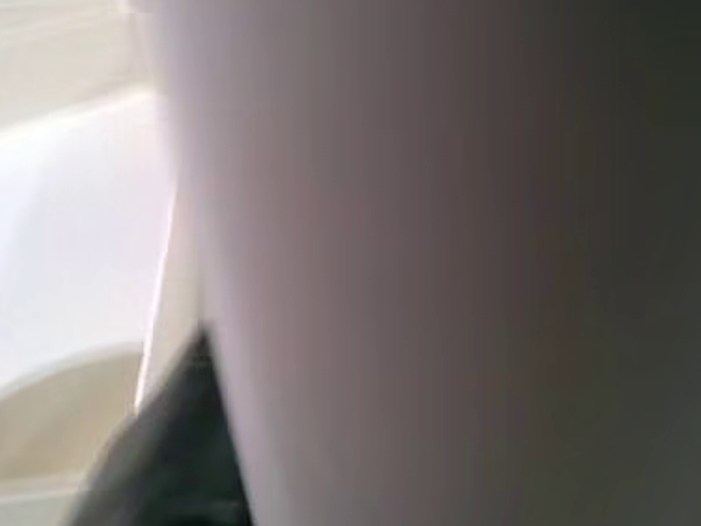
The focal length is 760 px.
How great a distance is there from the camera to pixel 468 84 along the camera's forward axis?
0.163 ft

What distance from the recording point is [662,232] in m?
0.05

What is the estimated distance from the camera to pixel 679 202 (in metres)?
0.05

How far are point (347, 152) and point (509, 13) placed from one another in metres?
0.01

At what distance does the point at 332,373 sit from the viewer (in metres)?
0.06

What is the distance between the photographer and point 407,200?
0.05 metres

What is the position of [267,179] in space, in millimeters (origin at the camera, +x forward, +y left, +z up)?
(63, 7, 7)

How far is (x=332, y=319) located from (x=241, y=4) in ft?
0.09

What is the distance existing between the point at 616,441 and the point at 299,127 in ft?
0.11

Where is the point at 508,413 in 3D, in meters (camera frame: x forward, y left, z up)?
(0.057, -0.012, -0.011)

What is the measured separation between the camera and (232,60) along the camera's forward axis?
0.208 ft

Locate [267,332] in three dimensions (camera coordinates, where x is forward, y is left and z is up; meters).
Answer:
(0.067, 0.007, -0.006)

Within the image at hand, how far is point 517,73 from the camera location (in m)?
0.05

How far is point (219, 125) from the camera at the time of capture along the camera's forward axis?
0.07 metres

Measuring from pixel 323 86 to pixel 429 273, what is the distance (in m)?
0.02

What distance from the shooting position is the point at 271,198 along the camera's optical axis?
0.206 ft
